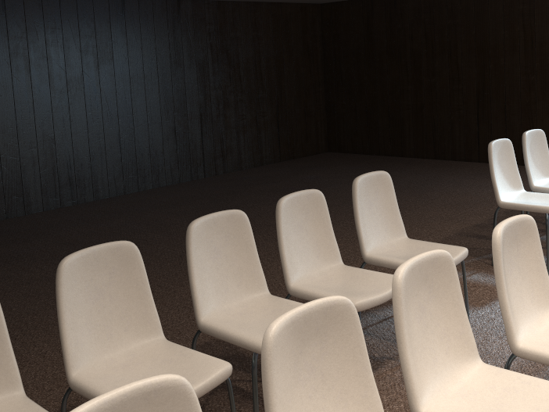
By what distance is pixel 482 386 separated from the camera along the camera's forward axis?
2.36m

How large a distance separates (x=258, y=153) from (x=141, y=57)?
2445mm

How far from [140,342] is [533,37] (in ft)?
24.2

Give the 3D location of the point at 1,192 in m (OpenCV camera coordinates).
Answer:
(-2.98, -0.16, 7.67)

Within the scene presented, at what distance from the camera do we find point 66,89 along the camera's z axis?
8.04 m

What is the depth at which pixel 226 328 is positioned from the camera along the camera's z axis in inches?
117

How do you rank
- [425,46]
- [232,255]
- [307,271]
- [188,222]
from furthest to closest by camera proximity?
1. [425,46]
2. [188,222]
3. [307,271]
4. [232,255]

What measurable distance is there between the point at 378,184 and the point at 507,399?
1.94 metres

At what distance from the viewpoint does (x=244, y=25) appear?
982cm

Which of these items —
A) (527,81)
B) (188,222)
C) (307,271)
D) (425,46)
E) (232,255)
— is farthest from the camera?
(425,46)

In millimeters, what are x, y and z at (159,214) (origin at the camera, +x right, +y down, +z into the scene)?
(-1228, 83, 7477)

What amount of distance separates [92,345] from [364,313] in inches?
79.6

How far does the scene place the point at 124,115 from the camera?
28.3 feet

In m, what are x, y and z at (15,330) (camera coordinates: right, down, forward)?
(-1.61, 0.76, 4.45)

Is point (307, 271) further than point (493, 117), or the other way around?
point (493, 117)

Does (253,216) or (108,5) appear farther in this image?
(108,5)

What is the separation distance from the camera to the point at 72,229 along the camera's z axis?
7.05 meters

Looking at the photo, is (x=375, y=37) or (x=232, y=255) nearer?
(x=232, y=255)

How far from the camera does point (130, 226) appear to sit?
23.0 feet

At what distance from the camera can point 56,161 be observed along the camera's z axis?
8.08m

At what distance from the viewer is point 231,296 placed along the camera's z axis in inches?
128

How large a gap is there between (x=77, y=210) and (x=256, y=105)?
3.35 meters

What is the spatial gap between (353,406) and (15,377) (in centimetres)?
122
